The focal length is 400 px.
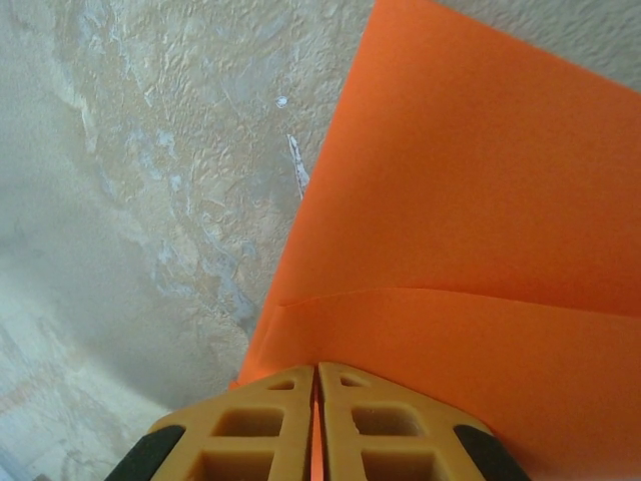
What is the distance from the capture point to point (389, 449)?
5.9 centimetres

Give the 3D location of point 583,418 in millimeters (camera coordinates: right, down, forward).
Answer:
(39, 26, 57)

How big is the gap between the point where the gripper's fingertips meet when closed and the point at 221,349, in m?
0.034

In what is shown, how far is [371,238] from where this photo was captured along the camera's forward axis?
6.8cm

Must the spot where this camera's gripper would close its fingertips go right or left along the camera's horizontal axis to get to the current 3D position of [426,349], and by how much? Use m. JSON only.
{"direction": "right", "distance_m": 0.018}

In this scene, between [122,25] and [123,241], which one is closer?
[122,25]

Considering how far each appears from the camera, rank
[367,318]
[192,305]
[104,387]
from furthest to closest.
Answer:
[104,387], [192,305], [367,318]

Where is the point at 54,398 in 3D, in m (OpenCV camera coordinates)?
(-0.163, 0.099, 0.241)

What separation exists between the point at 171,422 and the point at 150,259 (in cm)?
6.1

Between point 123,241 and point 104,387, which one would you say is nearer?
point 123,241

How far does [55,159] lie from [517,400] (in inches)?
5.54

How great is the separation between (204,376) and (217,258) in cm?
4.8

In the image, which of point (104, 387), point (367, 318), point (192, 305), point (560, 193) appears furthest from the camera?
point (104, 387)

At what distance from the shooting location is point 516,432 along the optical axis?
0.063 metres

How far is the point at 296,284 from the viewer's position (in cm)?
8.3

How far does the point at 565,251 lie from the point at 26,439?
46.0 centimetres

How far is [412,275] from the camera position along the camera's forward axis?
0.067 metres

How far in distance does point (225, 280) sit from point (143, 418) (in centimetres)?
11.0

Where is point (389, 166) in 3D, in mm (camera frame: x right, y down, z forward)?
(11, -11, 62)

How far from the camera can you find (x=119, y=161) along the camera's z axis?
0.105m

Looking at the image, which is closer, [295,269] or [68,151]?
[295,269]

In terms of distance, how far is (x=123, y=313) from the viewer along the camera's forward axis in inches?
5.50

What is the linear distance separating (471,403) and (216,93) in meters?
0.074

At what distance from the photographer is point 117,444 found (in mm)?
206

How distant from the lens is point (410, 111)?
0.057 meters

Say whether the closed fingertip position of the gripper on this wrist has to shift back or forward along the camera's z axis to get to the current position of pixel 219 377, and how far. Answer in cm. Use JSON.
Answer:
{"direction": "forward", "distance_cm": 2.6}

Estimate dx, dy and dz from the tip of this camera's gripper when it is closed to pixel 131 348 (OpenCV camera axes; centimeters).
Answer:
(-7.1, 0.8, 5.4)
